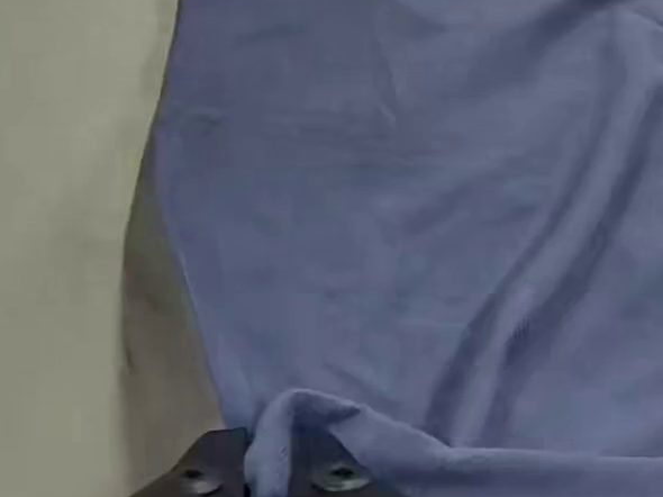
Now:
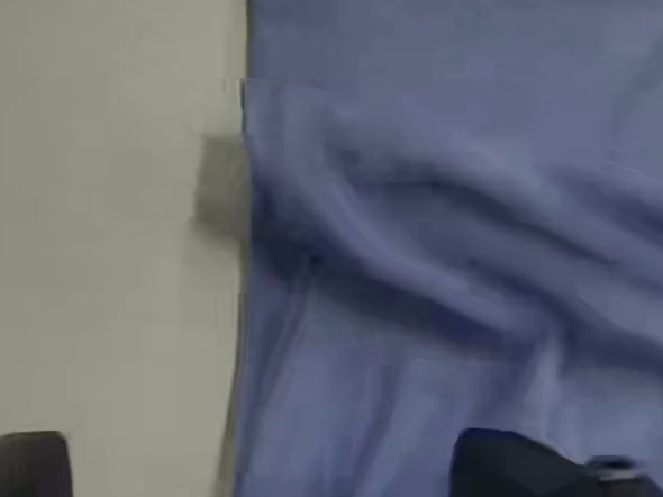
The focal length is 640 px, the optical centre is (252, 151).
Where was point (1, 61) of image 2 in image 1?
out of view
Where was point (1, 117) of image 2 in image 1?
out of view
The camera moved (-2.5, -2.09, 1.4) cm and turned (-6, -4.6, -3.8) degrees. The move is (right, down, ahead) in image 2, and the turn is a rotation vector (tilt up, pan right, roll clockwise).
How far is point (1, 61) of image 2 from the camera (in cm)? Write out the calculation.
In image 1: out of view, so can't triangulate
Depth ≈ 22.3 cm
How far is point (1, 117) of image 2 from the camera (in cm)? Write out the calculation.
In image 1: out of view, so can't triangulate
Depth ≈ 20.8 cm
